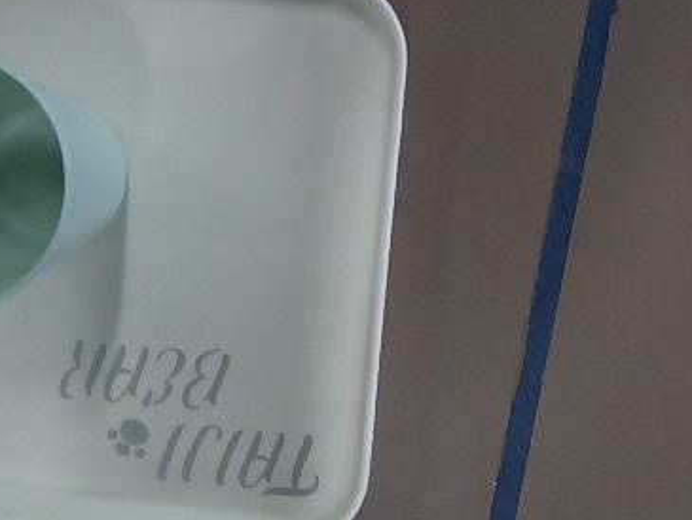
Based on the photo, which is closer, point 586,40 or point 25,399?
point 586,40

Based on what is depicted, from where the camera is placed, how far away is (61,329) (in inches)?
13.95

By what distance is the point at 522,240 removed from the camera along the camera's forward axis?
1.111 feet

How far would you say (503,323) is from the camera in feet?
1.13

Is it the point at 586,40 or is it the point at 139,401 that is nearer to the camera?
the point at 586,40

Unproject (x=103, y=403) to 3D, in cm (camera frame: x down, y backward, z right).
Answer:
(5.6, -35.7, -9.5)

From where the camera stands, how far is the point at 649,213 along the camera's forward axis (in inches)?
13.17

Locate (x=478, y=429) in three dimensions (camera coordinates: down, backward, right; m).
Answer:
(0.067, -0.350, 0.053)

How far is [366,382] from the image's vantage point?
1.142 ft

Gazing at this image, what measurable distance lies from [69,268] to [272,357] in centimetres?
8.7

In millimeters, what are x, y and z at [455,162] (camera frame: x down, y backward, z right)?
(-38, -336, 43)

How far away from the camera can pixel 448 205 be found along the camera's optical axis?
0.34 m

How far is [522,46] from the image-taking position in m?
0.33

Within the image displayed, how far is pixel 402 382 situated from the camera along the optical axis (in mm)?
349

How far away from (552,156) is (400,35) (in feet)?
0.25

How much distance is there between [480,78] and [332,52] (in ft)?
0.19

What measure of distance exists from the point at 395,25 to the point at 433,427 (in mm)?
157

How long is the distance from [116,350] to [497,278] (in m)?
0.15

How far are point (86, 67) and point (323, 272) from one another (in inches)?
4.75

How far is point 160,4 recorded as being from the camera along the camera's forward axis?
0.33 meters
